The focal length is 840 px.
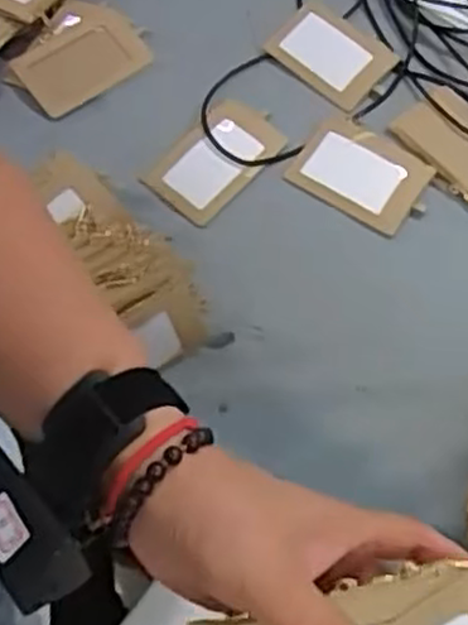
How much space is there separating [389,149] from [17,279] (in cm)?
39.3

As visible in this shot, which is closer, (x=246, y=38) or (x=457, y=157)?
(x=457, y=157)

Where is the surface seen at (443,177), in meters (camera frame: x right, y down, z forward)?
(0.174, -0.111, 0.680)

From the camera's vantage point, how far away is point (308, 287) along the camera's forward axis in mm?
667

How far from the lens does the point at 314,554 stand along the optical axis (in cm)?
36.9

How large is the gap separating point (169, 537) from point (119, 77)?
19.30 inches

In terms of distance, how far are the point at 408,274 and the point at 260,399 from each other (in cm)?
14.8

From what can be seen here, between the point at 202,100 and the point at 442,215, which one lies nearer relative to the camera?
the point at 442,215

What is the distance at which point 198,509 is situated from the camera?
14.27 inches

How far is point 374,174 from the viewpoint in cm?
68.9

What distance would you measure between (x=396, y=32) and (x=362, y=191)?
17.9 cm

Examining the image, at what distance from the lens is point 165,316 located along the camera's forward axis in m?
0.610

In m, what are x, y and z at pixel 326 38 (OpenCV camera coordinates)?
(0.083, -0.252, 0.743)

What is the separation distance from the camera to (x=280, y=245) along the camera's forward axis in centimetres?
68.6

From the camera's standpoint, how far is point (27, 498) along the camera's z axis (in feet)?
1.278

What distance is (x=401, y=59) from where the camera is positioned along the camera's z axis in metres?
0.735

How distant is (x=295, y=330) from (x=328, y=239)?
81mm

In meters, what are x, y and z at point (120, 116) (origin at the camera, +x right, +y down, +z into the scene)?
(-0.101, -0.174, 0.746)

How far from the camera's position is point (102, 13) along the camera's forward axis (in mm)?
785

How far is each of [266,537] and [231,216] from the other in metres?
0.374
